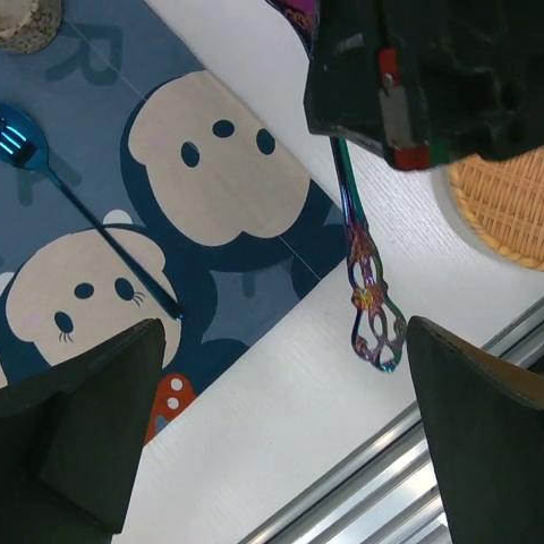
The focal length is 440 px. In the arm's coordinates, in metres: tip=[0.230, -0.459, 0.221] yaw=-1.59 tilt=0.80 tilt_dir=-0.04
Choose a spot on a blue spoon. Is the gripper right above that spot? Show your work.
Blue spoon: at (61, 183)
Where the gripper would land: (282, 278)
Gap right in the image ≈ -0.167 m
Gap up in the image ≈ 0.075 m
Image right, in the arm's axes = (cos(yaw), sin(yaw)) = (cos(-1.59), sin(-1.59)) = (-0.019, -1.000)
Image up, in the arm's axes = (-sin(yaw), cos(yaw)) = (1.000, -0.019)
Move = gap right * image right + gap up * image up = -0.167 * (-0.019, -1.000) + 0.075 * (1.000, -0.019) = (0.078, 0.166) m
Goal = tip + move = (0.230, -0.459) + (0.078, 0.166) = (0.308, -0.293) m
Distance to move = sqrt(0.078^2 + 0.166^2) = 0.183 m
Lined up (within 0.02 m)? 0.183 >= 0.02, so no
